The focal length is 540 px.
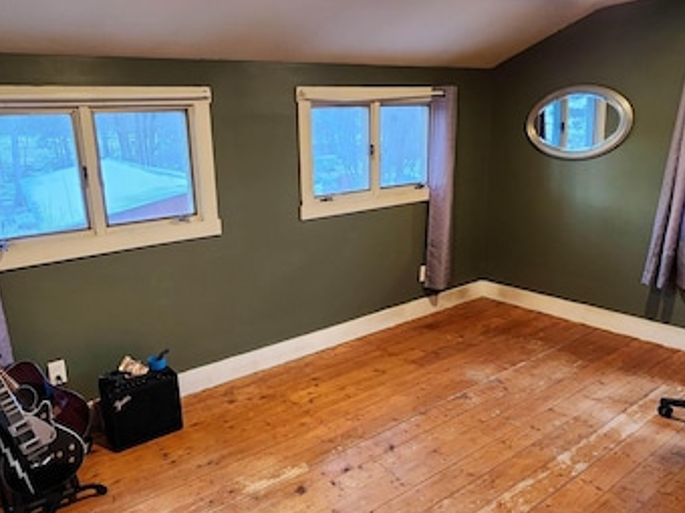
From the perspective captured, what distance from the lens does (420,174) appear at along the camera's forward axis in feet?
14.1

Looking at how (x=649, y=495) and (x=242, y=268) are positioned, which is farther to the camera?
(x=242, y=268)

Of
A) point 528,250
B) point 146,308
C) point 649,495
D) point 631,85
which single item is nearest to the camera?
point 649,495

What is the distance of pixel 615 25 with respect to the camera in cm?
371

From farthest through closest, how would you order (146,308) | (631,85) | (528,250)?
(528,250) > (631,85) > (146,308)

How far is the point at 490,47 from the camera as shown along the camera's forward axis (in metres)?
3.95

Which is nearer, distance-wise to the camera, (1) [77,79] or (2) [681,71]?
(1) [77,79]

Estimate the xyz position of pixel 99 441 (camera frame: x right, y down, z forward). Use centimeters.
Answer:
(-127, 97, 273)

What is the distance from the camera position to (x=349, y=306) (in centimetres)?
399

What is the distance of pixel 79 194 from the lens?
2.73 metres

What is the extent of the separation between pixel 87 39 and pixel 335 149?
1732 millimetres

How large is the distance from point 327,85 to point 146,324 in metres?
1.86

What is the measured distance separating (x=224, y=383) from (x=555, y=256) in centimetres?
270

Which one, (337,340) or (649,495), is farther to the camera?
(337,340)

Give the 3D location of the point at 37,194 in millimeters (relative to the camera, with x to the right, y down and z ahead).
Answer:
(-1531, -310, 2621)

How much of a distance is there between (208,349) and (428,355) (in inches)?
58.2

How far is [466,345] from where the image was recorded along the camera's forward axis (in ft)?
12.8

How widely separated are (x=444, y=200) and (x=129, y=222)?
2305mm

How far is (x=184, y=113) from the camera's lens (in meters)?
3.02

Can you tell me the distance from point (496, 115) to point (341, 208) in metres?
1.67

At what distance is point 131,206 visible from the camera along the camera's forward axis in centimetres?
292

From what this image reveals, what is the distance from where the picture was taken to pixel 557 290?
4.39m

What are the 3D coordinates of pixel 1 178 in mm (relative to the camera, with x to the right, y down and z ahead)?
(-1643, -375, 2504)
